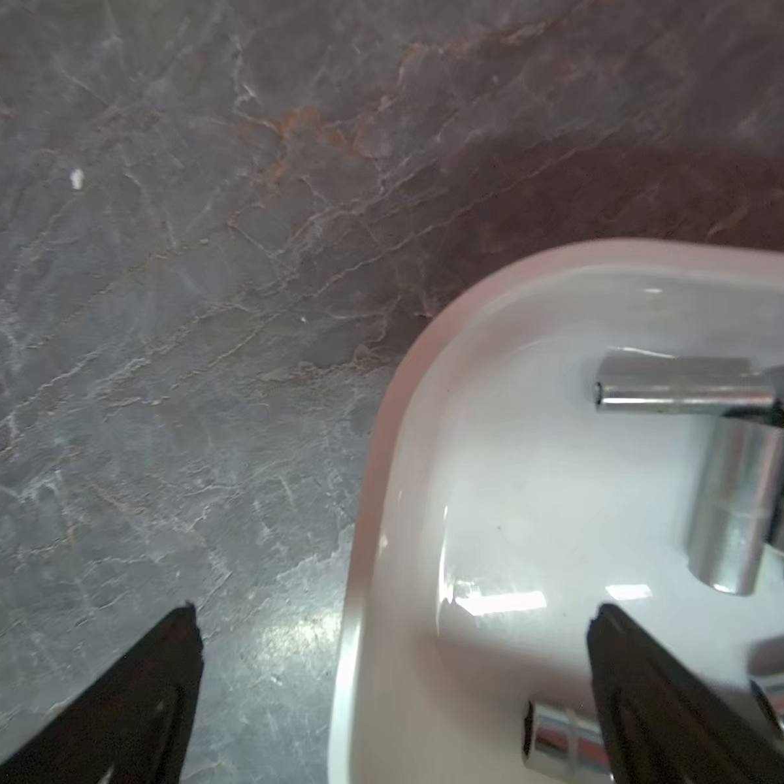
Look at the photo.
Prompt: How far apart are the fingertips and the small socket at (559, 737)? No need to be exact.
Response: 11cm

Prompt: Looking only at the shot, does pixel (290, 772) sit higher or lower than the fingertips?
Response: lower

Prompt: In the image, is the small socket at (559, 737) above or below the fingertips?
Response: below

